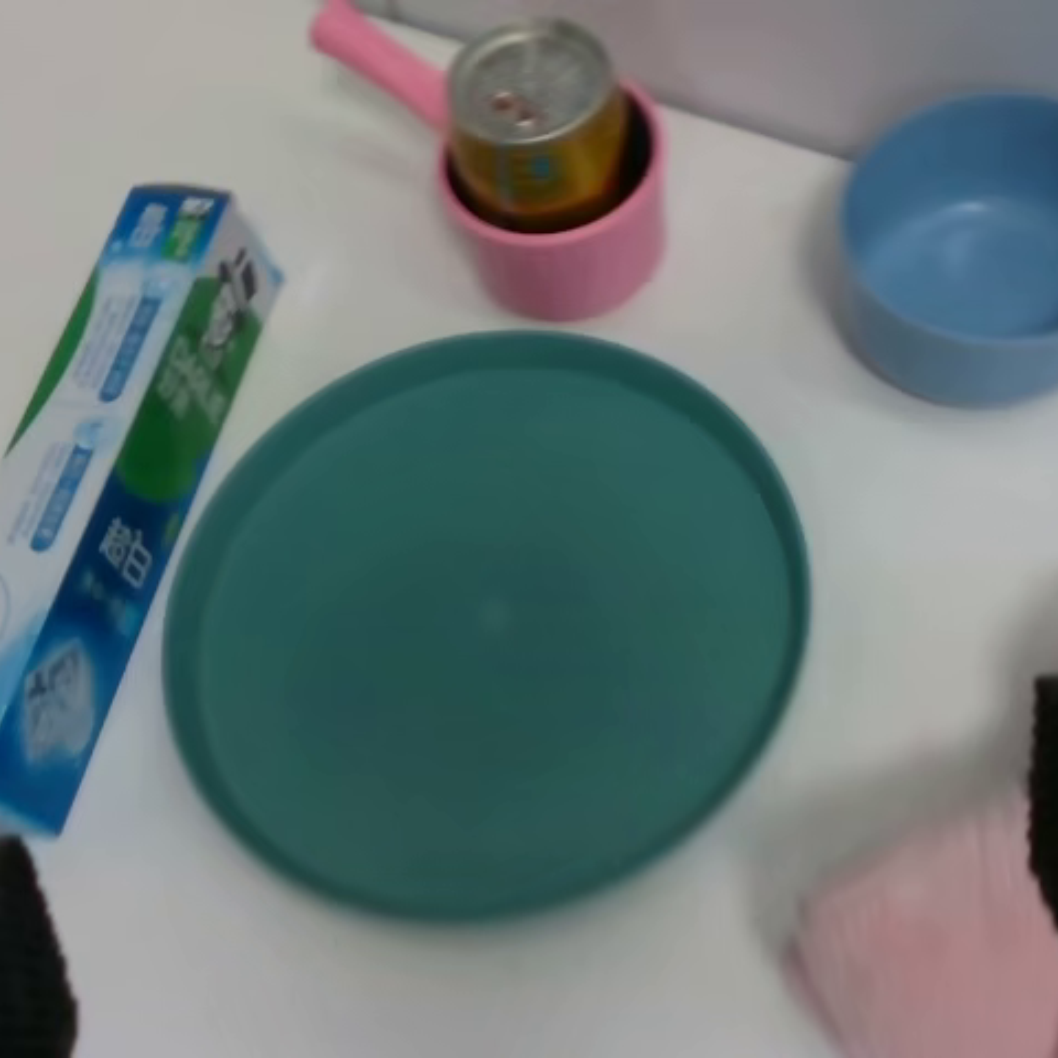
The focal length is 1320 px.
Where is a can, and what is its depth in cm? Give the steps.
Pixel: (538, 104)
Endpoints: (452, 127), (626, 121)
Apparent span = sqrt((626 - 452)^2 + (127 - 121)^2) = 174 px
Actual span ≈ 6.1 cm
Distance from the camera = focal length * actual span / apparent span = 1320 * 6.1 / 174 = 46.3 cm
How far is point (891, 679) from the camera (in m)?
0.43
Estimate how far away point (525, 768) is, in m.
0.43
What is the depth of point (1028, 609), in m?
0.44
